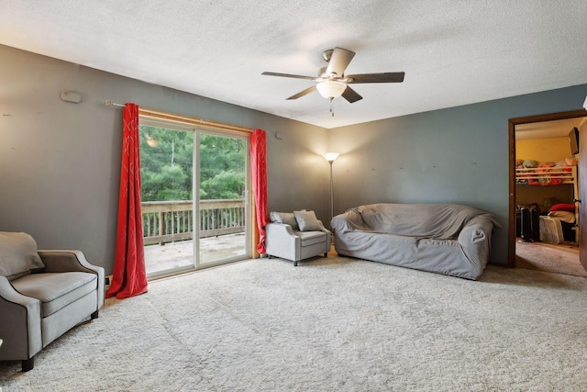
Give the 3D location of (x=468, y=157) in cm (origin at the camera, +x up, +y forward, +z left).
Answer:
(62, 448, -281)

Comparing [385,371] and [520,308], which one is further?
[520,308]

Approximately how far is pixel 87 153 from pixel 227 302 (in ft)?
7.30

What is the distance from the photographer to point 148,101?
3.48 metres

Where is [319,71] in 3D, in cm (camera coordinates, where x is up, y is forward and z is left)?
(127, 284, -27)

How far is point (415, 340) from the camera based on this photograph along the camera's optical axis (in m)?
2.13

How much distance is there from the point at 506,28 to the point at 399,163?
2.98 m

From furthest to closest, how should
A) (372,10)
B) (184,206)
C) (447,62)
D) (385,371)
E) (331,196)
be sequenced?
1. (331,196)
2. (184,206)
3. (447,62)
4. (372,10)
5. (385,371)

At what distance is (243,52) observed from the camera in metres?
2.76

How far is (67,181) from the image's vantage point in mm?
2918

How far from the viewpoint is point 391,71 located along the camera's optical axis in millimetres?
3246

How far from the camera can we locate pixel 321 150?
6008 mm

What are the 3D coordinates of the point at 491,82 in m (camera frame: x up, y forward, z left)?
(1.44, 3.53, -2.51)

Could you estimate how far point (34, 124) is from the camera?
8.99 ft

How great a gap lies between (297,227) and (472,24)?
3431 millimetres

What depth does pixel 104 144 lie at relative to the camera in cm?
315

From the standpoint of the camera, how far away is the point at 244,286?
3.32 m

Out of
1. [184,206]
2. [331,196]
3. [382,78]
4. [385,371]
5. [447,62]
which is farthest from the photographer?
[331,196]

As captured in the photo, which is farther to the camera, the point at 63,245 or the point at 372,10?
the point at 63,245

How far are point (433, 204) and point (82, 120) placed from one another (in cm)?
500

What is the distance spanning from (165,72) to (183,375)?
9.93 feet

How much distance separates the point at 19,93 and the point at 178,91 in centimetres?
160

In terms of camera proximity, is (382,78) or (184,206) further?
(184,206)
